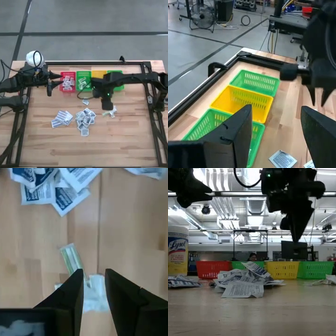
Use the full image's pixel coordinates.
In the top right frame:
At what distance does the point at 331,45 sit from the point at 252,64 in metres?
0.54

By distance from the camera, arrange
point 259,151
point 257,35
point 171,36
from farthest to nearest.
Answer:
1. point 257,35
2. point 171,36
3. point 259,151

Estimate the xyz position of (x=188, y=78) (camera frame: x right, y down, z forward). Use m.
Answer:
(-0.837, -0.072, 2.087)

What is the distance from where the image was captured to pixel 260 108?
0.48 m

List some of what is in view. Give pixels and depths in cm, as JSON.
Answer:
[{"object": "bins", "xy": [247, 95], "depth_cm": 47.9}]

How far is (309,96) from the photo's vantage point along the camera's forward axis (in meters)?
0.57

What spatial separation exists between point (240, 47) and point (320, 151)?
3.19 m

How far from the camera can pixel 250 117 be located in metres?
0.09

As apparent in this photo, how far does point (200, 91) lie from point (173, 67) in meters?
2.02

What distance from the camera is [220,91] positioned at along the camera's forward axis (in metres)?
0.55

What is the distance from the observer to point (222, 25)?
411.1 centimetres

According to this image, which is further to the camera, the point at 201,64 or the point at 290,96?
the point at 201,64

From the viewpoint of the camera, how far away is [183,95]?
1.81m

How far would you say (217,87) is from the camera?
56.5 centimetres

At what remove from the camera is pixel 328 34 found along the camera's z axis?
0.21 metres

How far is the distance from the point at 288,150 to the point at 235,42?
3162 mm

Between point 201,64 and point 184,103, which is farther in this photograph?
point 201,64

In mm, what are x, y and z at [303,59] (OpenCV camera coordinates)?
(275, -129, 793)
